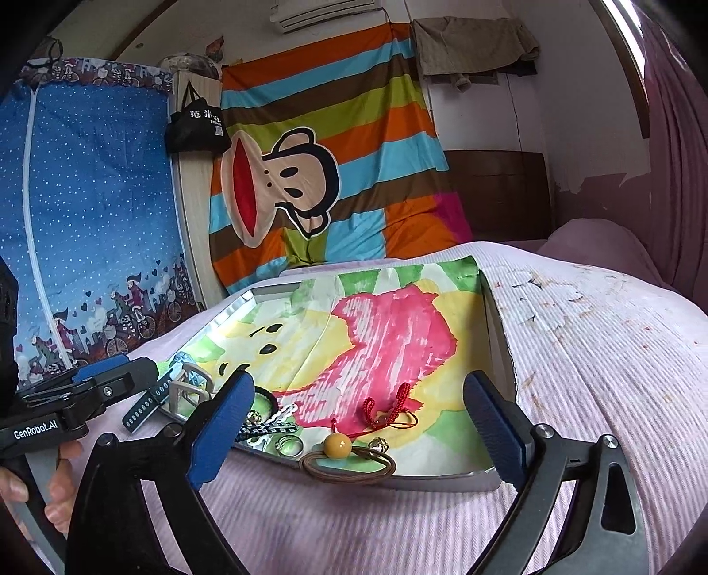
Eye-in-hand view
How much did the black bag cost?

Can't tell from the photo

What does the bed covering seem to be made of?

Ribbed fabric

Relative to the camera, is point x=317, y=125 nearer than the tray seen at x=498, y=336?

No.

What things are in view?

Gripper, painted tray, jewelry, bed, curtains, black bag, air conditioner

